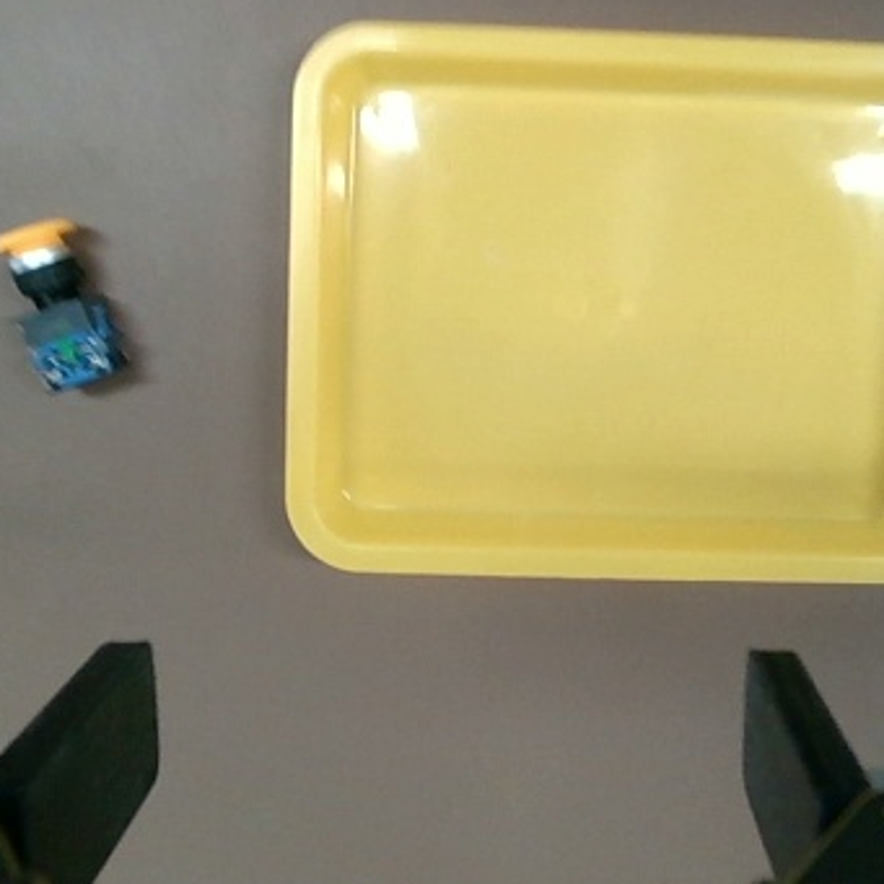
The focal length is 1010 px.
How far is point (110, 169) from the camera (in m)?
0.506
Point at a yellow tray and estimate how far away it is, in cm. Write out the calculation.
Location: (633, 286)
Edge pixels: (624, 576), (640, 34)
Size in the image = √((640 - 624)² + (576 - 34)²) = 542 px
Actual size ≈ 26.7 cm
Distance from the camera = focal length × actual size / size in the image = 1010 × 26.7 / 542 = 49.8 cm
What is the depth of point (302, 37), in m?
0.504
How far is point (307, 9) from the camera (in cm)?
50.3
